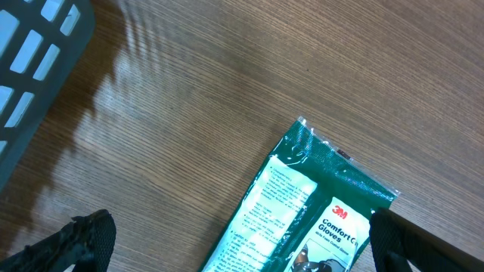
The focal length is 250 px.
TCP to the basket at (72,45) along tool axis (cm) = 13.2
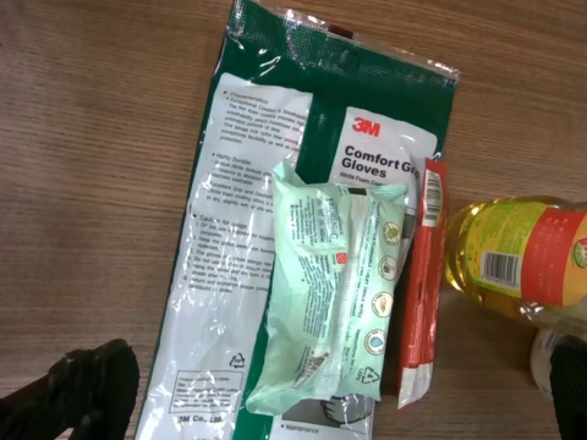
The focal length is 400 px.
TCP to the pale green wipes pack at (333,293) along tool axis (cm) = 8.6
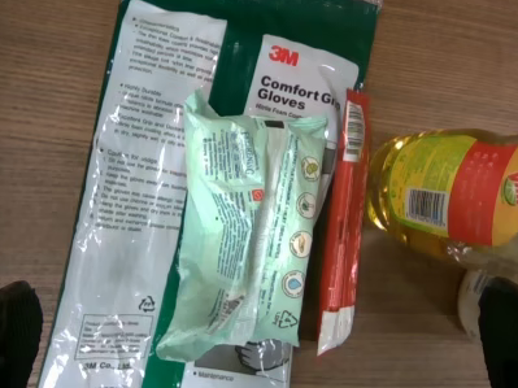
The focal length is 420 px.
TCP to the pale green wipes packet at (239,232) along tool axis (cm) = 8.6
